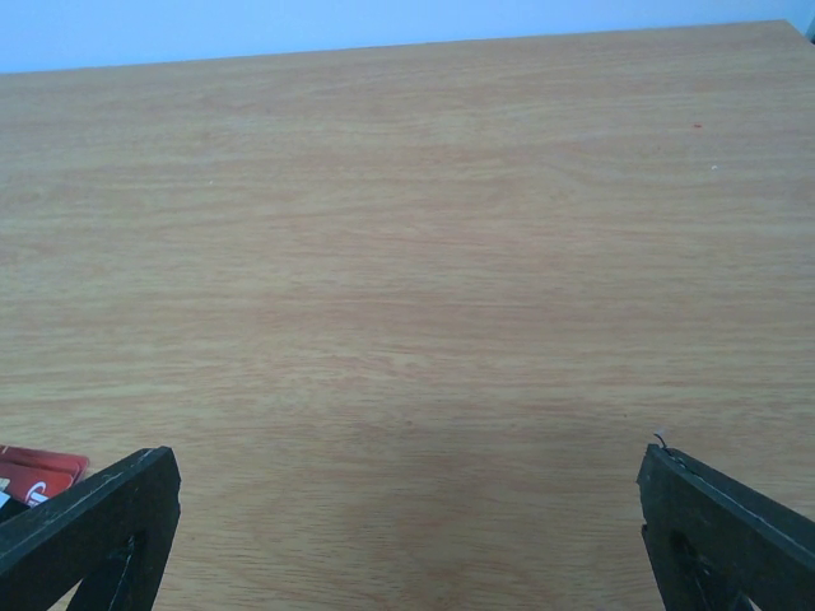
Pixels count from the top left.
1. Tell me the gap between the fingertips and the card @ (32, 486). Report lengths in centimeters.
Something like 15.3 cm.
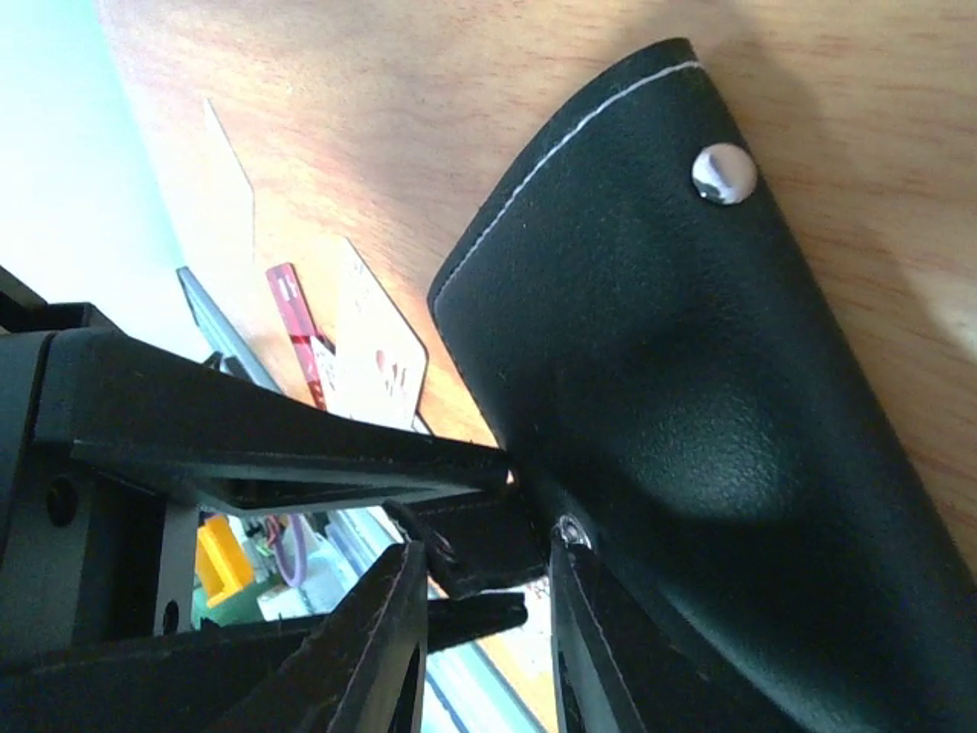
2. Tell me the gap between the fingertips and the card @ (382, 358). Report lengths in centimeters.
Something like 11.7 cm.
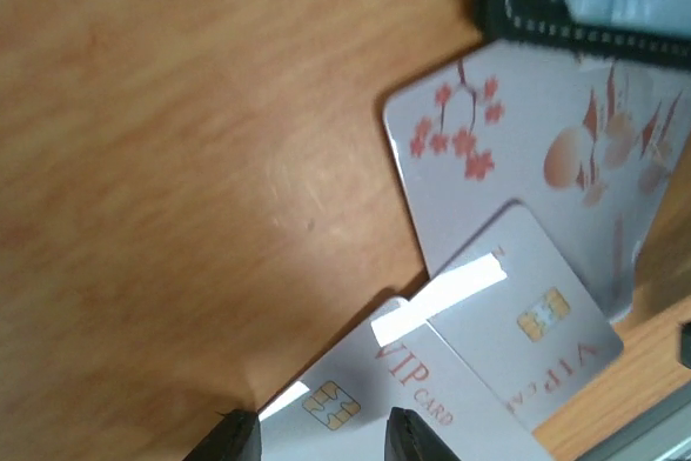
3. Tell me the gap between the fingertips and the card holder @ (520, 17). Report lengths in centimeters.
Something like 8.3 cm.
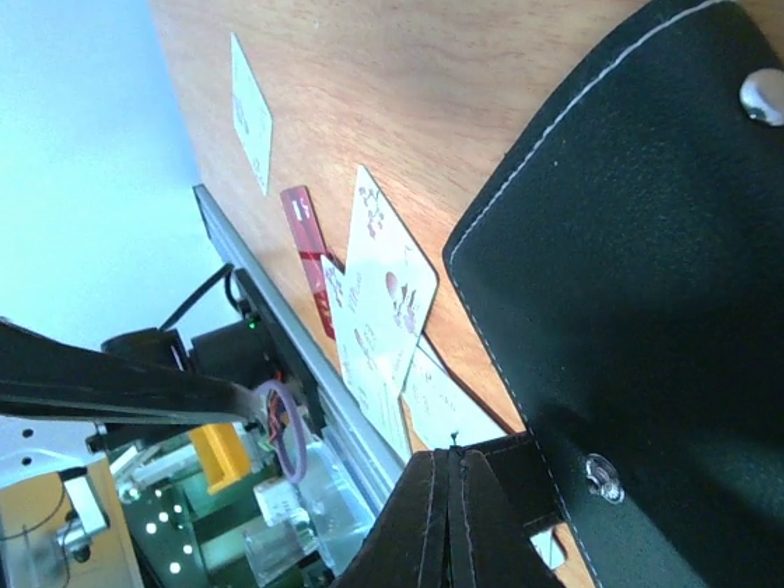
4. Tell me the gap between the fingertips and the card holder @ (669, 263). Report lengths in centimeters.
Something like 5.3 cm.
